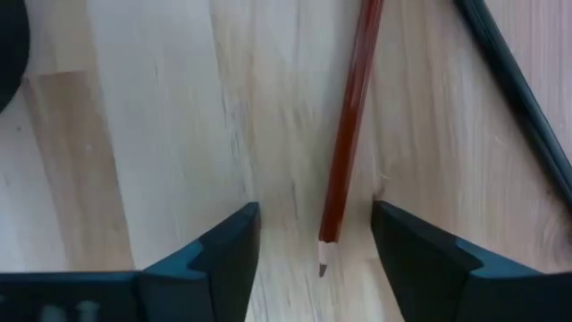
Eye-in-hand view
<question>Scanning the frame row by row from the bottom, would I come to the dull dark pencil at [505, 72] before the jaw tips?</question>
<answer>no</answer>
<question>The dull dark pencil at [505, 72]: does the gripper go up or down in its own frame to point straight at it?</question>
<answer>up</answer>
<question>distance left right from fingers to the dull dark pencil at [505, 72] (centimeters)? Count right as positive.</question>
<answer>6.8</answer>
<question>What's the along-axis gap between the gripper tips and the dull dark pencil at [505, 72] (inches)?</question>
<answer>0.5</answer>
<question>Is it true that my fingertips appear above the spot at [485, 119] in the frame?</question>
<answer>no</answer>
